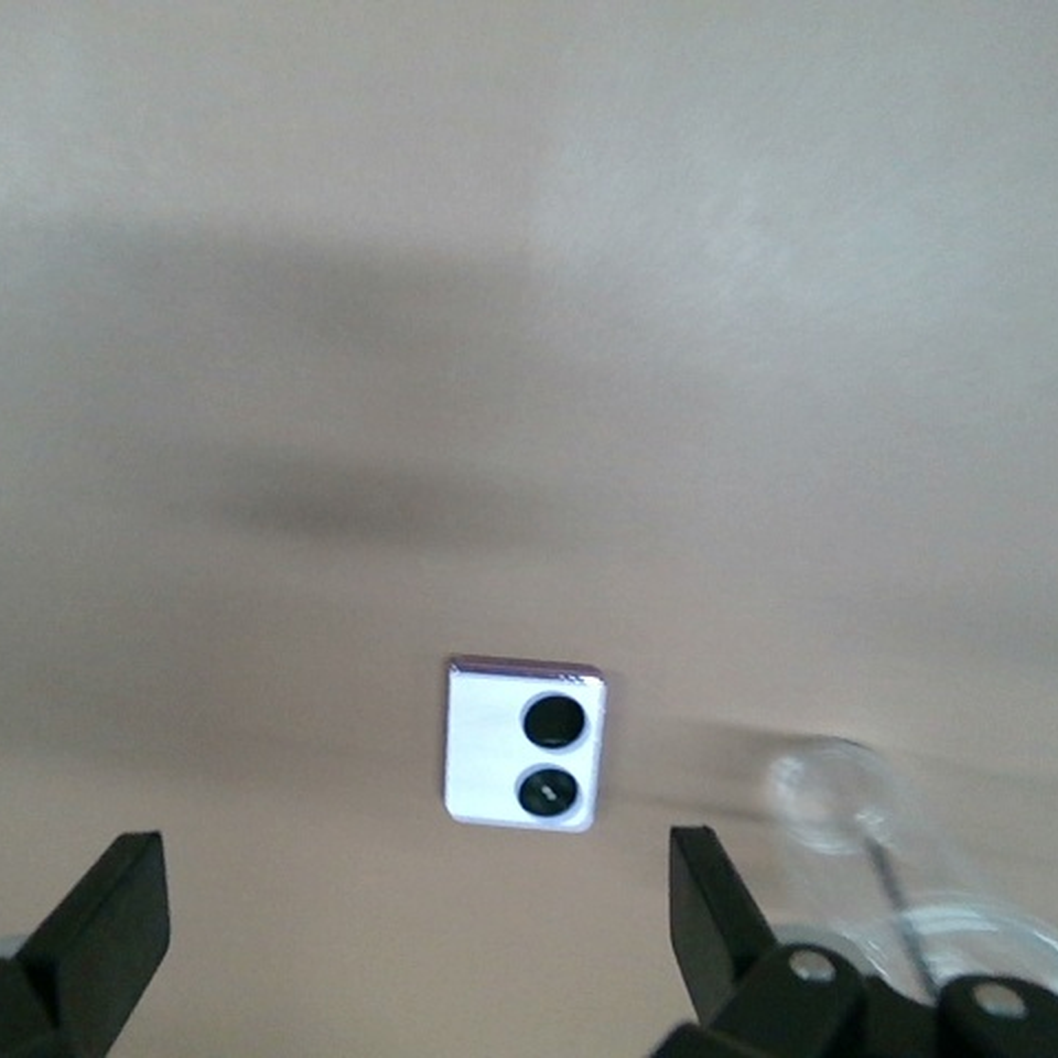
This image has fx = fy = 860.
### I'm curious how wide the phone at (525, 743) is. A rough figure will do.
about 78 mm

